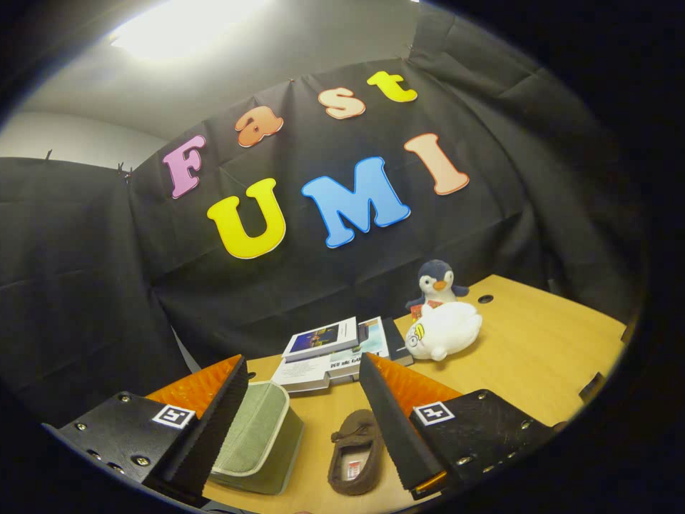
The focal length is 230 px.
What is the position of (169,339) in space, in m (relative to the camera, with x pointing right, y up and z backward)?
(-0.804, -0.450, -0.821)

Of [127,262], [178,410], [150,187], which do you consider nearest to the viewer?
[178,410]

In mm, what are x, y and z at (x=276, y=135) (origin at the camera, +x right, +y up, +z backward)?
(-261, 613, -862)

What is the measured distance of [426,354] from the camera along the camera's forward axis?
1.549 ft

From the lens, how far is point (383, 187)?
0.863m

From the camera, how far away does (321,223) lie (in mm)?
887

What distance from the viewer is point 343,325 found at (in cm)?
68.2

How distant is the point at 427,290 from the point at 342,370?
0.323 m

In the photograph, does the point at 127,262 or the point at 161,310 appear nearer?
the point at 127,262

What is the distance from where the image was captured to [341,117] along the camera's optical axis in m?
0.840

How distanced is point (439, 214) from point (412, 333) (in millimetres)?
554

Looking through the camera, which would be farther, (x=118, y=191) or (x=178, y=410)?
(x=118, y=191)

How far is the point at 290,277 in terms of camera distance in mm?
900

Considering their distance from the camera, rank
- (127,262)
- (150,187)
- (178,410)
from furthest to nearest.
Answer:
1. (150,187)
2. (127,262)
3. (178,410)

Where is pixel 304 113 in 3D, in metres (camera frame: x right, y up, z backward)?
(-0.135, 0.731, -0.840)

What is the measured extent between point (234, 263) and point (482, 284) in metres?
0.992

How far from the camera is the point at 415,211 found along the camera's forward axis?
867 mm

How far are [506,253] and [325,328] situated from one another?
0.822 meters

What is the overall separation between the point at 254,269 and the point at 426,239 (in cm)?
69.6

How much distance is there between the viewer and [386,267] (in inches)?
35.32

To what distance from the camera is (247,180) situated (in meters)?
0.879

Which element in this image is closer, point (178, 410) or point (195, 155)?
point (178, 410)

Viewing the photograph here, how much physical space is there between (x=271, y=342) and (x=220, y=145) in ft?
3.467
